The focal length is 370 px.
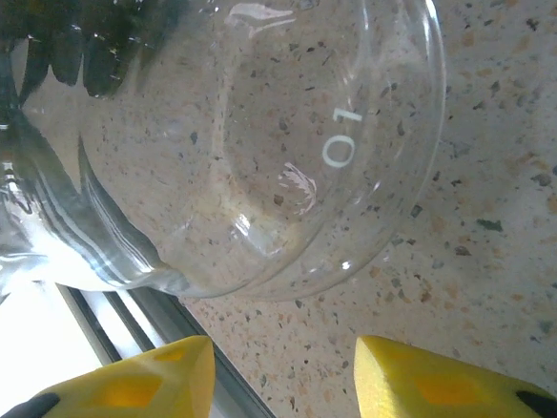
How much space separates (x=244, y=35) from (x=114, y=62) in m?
0.08

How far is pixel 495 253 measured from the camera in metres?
0.09

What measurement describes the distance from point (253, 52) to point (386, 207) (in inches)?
2.91

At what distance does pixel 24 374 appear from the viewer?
12.17 inches

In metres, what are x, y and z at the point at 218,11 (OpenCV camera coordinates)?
(-0.023, -0.076, 0.145)

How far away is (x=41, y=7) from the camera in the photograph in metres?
0.18

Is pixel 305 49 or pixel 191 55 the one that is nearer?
pixel 305 49

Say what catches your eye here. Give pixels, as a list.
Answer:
- clear dripper [353,126]

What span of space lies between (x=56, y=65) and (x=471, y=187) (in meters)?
0.21

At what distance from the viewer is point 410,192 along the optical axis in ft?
0.33

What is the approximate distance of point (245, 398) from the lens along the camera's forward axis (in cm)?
14.4

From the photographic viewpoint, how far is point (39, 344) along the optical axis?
28.4 centimetres

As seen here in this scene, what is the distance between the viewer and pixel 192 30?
0.507ft

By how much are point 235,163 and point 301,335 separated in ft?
0.22

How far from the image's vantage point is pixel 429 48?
9.6 cm

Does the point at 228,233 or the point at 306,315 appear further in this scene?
the point at 228,233

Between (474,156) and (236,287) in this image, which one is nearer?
(474,156)

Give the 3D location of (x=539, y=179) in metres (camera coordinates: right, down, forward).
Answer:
(0.058, -0.006, 0.082)
